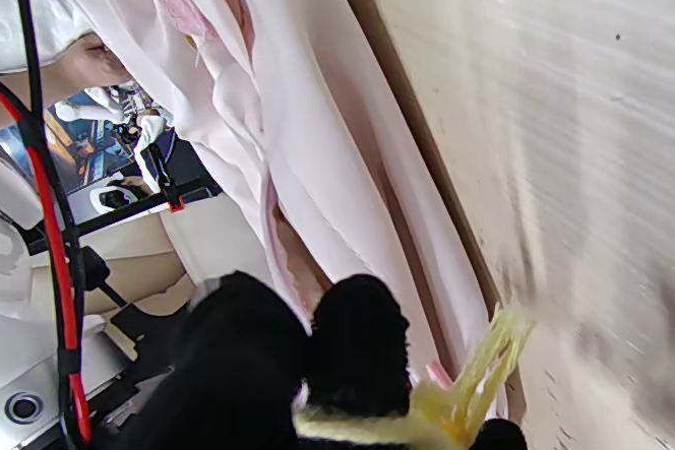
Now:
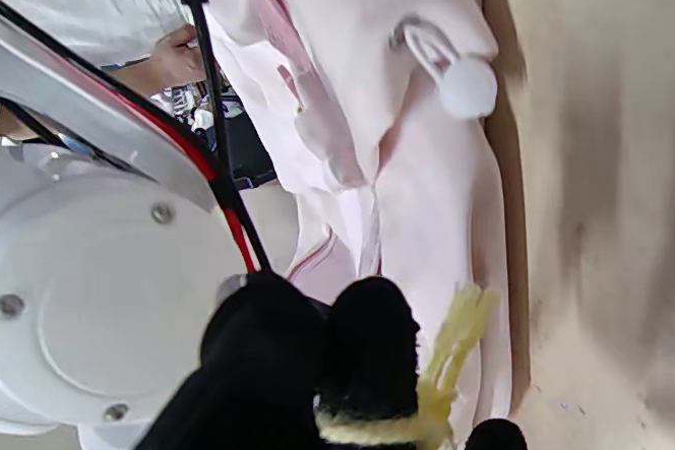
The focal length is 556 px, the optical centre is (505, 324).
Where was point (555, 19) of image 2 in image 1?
[435, 80]
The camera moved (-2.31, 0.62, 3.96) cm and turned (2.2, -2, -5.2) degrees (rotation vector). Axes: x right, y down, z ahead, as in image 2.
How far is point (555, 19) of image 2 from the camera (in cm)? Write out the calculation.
Same point in image 1: (435, 80)
Lens distortion: small
With the camera's turn undone = (435, 80) rotated by (-2.2, 2, 5.2) degrees = (477, 101)
Disparity in y = 101 - 19 = 82 px
Pixels from centre = 101 - 324 = -223 px
Depth = (focal length * move down - pixels from centre * move ahead) / disparity = (556 * 0.62 - (-223) * 3.96) / 82 = (344.72 - (-883.08)) / 82 = 1227.8 / 82 = 15.0 cm
